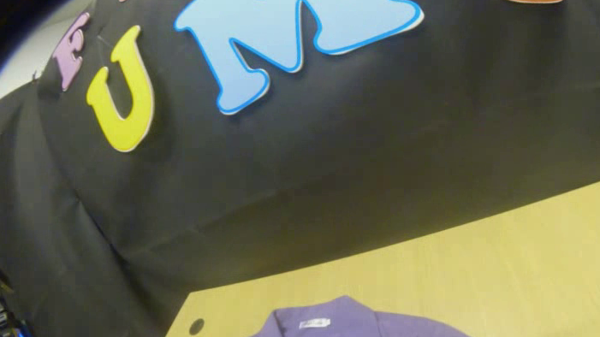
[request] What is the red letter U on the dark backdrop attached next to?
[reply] The letter U is yellow, not red, and it sits between a pink letter and a blue one.
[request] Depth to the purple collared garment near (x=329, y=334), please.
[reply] 30.9cm
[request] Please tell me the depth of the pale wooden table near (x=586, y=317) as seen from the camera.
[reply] 12.1cm
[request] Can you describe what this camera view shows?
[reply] A pale wooden tabletop fills the lower right, with a piece of clothing partly in view at the bottom edge. Behind it hangs a dark sheet decorated with large, colourful cut-out letters.
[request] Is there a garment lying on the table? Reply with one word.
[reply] Yes
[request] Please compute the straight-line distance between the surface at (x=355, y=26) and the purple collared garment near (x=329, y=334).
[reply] 47.4cm
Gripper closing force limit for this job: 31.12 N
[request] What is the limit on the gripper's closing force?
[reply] 31.12 N
